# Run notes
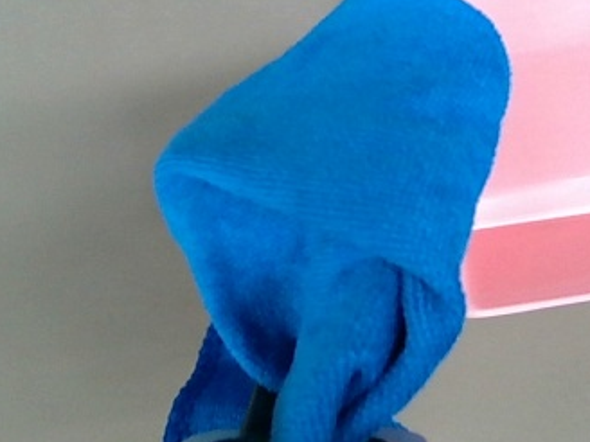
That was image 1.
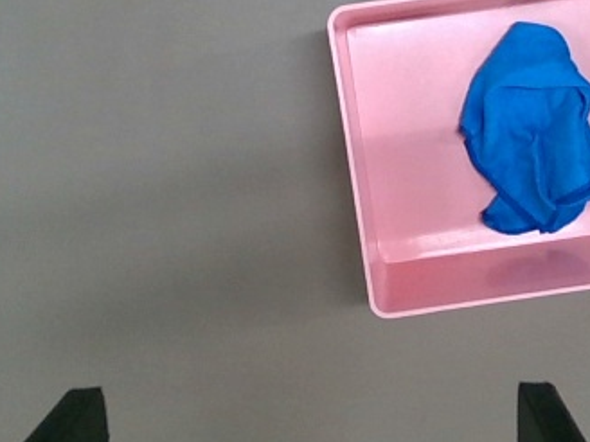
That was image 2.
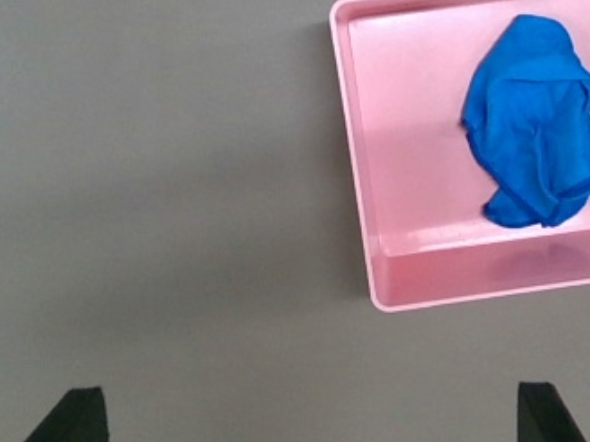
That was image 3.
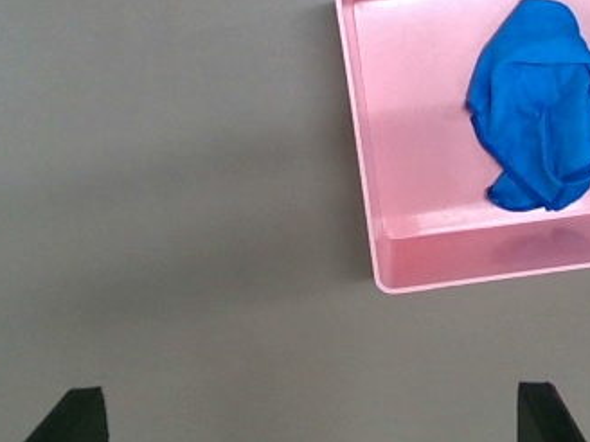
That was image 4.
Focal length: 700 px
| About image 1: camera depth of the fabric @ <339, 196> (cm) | 12.2 |
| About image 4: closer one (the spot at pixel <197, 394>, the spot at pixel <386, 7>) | spot at pixel <386, 7> |
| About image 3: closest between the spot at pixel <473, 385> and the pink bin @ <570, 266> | pink bin @ <570, 266> |
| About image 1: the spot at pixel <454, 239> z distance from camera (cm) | 12.2 |
